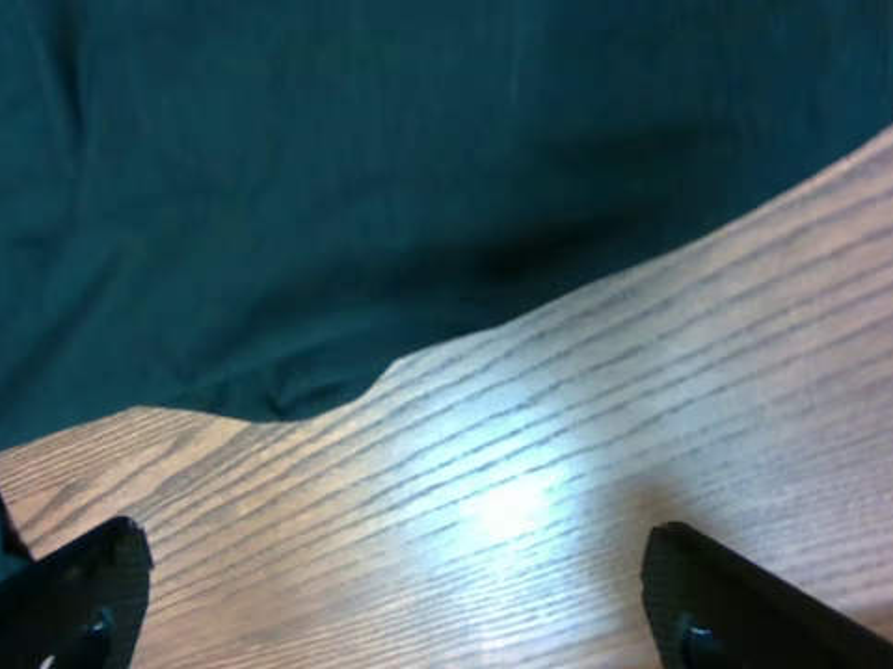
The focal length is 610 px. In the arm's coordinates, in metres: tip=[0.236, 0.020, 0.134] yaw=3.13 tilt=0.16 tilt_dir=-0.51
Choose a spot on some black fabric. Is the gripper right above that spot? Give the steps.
Black fabric: at (173, 203)
Spot straight below the gripper: (451, 294)
Gap right in the image ≈ -0.109 m
Gap up in the image ≈ 0.032 m
Image right, in the arm's axes = (cos(yaw), sin(yaw)) = (cos(3.13), sin(3.13)) = (-1.000, 0.012)
Image up, in the arm's axes = (-sin(yaw), cos(yaw)) = (-0.012, -1.000)
Move = gap right × image right + gap up × image up = -0.109 × (-1.000, 0.012) + 0.032 × (-0.012, -1.000) = (0.109, -0.033) m
New position = tip + move = (0.236, 0.020) + (0.109, -0.033) = (0.345, -0.013) m
Length of the move = √(0.109² + (-0.033)²) = 0.114 m
Lined up (within 0.02 m)? 0.114 ≥ 0.02, so no
